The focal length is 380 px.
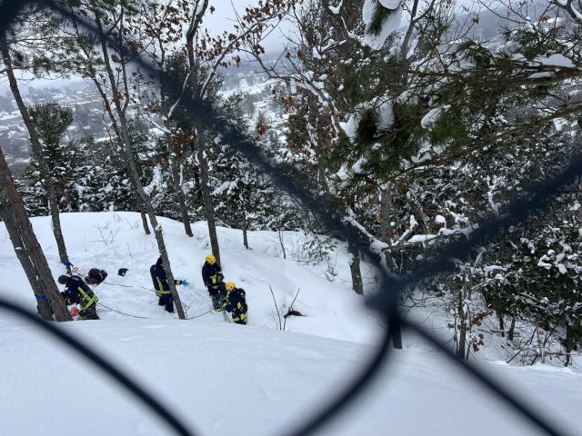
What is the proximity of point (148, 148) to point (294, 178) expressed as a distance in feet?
49.1

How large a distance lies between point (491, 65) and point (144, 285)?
32.2 ft

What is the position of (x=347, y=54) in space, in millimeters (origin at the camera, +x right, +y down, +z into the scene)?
(901, -2587, 6082)

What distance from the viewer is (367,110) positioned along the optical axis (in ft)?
10.0

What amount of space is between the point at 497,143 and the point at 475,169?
834 centimetres

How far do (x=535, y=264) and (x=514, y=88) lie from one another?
8.41 metres

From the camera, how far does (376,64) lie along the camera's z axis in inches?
120

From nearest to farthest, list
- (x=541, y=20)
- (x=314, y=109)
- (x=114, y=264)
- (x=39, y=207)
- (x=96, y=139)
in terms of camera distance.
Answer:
(x=541, y=20), (x=314, y=109), (x=114, y=264), (x=39, y=207), (x=96, y=139)

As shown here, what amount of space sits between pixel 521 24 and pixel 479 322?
6.02m

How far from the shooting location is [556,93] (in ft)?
10.7

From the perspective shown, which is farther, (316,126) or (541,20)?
(316,126)

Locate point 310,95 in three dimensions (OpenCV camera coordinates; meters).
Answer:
(0.34, -2.15, 6.76)

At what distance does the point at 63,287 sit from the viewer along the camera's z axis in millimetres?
9828

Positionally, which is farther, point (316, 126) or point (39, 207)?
point (39, 207)

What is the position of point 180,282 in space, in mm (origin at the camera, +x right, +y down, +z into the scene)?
(-2627, 1524, 9125)

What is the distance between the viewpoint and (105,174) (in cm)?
2314

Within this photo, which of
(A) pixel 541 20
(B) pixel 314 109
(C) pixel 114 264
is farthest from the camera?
(C) pixel 114 264

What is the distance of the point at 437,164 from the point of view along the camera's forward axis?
277cm

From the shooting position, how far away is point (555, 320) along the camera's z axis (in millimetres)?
9688

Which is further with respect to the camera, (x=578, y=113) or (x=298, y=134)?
(x=298, y=134)

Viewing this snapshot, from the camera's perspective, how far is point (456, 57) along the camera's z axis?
2916 millimetres

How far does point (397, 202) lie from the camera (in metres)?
9.81

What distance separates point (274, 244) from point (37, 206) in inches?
618
